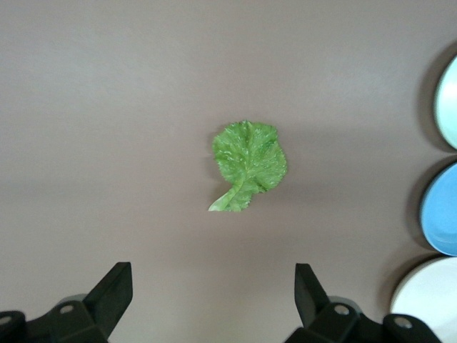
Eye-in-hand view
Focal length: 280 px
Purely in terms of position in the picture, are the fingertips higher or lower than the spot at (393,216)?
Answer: Lower
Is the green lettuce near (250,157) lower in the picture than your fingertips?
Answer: No
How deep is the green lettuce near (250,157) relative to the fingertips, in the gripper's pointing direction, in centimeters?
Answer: About 29.2 centimeters
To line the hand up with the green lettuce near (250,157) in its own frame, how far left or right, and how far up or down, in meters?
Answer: Right 0.041 meters and up 0.064 meters
